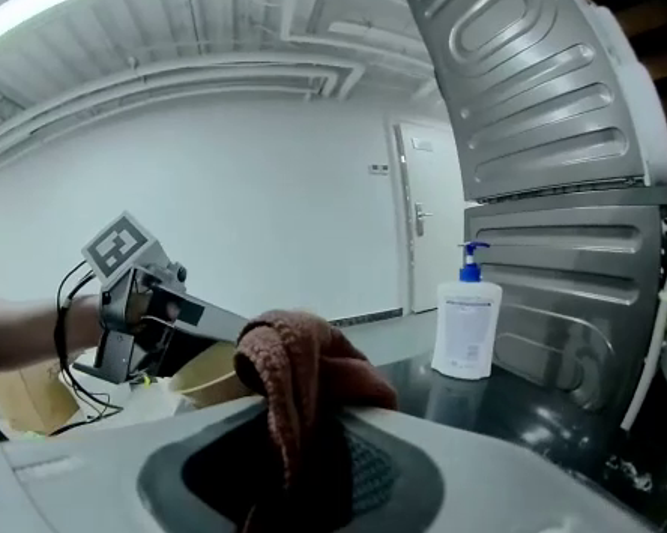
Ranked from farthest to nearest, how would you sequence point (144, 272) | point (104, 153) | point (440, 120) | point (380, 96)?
point (440, 120)
point (380, 96)
point (104, 153)
point (144, 272)

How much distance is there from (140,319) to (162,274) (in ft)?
0.16

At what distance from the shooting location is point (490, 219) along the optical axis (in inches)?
22.97

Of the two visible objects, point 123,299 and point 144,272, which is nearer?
point 123,299

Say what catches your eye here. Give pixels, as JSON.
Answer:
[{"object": "bowl", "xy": [200, 377]}, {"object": "cloth", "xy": [293, 391]}]

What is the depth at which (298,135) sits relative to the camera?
193.6cm

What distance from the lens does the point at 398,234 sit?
2351 mm

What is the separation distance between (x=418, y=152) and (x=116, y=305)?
9.218ft

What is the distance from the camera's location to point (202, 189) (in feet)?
5.47

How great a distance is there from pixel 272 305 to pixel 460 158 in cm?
171.2

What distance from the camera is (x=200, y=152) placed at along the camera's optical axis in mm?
1642

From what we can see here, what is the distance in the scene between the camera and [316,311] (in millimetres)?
2073

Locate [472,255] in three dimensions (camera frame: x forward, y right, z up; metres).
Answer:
(0.318, 0.202, 0.018)

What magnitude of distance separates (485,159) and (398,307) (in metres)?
2.00

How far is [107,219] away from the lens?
1.37 meters

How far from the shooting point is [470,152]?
0.60m

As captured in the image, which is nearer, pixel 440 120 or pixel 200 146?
pixel 200 146

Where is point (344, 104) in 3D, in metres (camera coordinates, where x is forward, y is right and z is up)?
(2.084, 0.164, 1.630)
